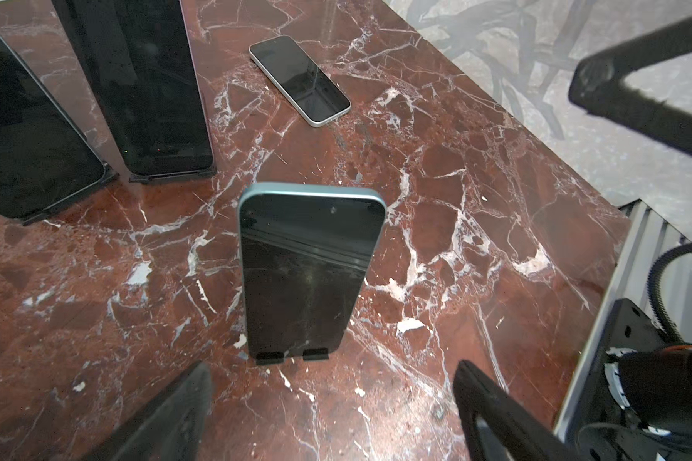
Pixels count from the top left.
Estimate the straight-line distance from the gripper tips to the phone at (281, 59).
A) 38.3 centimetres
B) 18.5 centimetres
A
